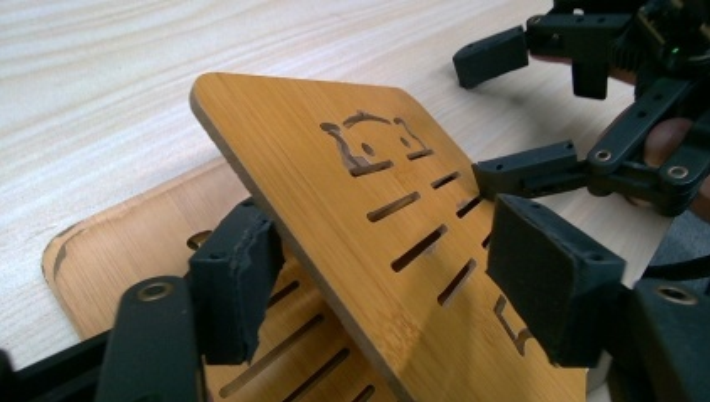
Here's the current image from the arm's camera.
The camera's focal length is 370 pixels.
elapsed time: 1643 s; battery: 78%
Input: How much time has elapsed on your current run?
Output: 1643 seconds
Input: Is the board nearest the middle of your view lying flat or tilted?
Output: It is tilted up at an angle.
Input: farther from camera: the board at pixel x=352, y=219 or the spot at x=174, y=37?
Output: The spot at x=174, y=37 sits farther back.
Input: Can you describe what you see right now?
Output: I see two wooden boards with rounded corners and cut-out slots, one held up at an angle over the other. Black gripper fingers are around them, and another black gripper device is at the right with part of a hand near it.
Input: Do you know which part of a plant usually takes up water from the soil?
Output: The roots
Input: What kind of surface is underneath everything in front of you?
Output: A pale wood-grain tabletop
